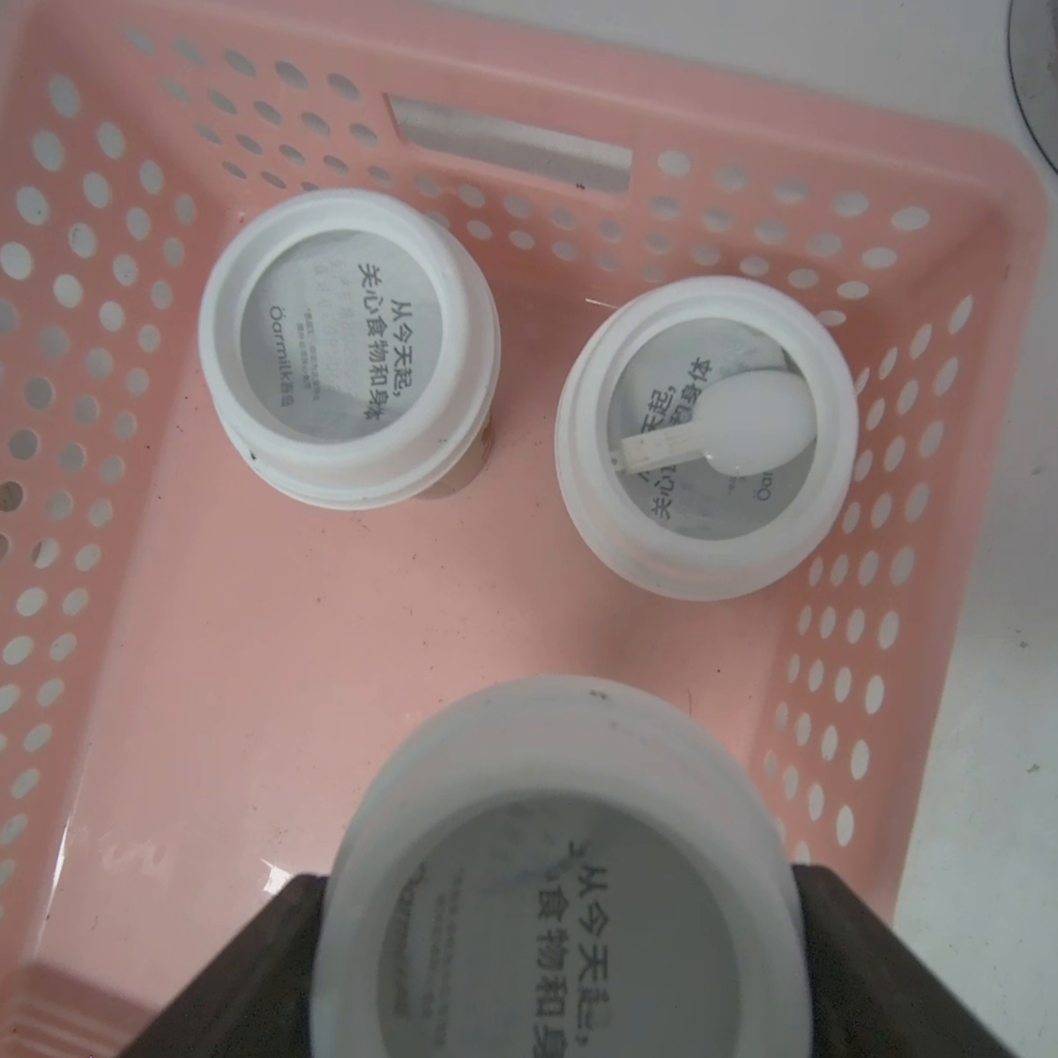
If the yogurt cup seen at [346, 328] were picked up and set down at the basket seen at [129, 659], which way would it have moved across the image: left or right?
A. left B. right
A
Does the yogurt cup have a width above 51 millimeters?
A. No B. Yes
B
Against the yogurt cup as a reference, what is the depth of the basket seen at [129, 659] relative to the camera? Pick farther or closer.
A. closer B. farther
B
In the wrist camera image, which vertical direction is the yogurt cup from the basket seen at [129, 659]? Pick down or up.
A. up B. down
A
